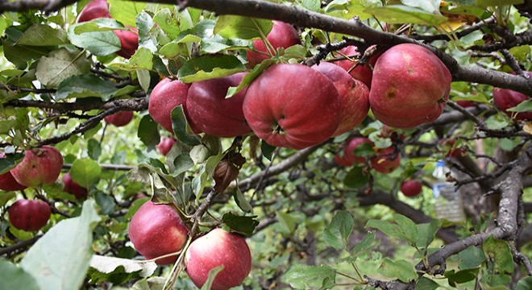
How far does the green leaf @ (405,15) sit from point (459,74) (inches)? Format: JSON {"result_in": 6.3}
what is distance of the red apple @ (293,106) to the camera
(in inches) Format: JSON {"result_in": 23.3}
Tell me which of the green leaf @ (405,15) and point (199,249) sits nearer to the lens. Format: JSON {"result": "green leaf @ (405,15)"}
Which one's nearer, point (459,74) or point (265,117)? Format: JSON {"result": "point (265,117)"}
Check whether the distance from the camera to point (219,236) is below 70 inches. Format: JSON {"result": true}
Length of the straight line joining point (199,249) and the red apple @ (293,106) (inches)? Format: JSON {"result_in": 7.7}
